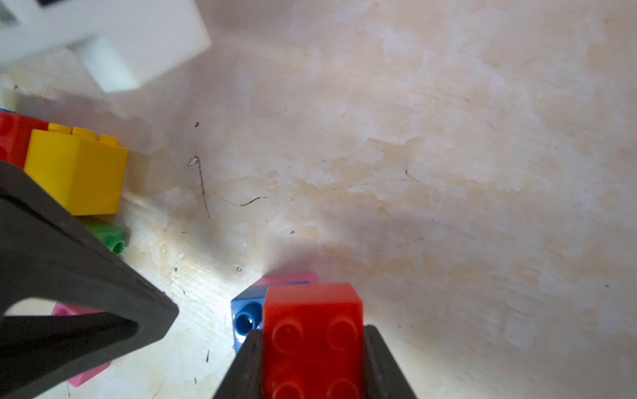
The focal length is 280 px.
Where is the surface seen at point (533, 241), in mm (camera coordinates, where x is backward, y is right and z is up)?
(-140, 105, -19)

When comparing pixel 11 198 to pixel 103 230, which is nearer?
pixel 11 198

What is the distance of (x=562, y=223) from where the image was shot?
13.8 centimetres

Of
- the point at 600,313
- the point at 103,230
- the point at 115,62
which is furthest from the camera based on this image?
the point at 103,230

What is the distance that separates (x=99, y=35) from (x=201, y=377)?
16.4 centimetres

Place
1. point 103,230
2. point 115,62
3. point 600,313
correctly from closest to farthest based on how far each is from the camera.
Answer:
point 115,62 < point 600,313 < point 103,230

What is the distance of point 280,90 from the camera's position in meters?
0.160

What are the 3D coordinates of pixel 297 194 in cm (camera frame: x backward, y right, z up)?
(-15.7, -1.2, 0.3)

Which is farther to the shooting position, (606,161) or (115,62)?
(606,161)

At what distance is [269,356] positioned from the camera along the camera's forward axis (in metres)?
0.086

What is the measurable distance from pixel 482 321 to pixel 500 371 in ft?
0.073

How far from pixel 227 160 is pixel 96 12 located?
10.7 cm

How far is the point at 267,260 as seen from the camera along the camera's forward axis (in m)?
0.159

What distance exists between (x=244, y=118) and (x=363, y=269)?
0.104 meters

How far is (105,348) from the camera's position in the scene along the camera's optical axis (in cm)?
10.5

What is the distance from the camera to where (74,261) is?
8.3 cm

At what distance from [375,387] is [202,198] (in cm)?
13.1

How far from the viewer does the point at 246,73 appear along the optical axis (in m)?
0.163

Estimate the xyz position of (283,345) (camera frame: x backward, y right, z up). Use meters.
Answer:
(-0.085, -0.010, -0.040)

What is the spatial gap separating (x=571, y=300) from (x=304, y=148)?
0.148 m

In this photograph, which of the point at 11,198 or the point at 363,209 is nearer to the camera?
the point at 11,198

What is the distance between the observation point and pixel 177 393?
0.164m

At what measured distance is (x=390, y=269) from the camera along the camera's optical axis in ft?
0.489
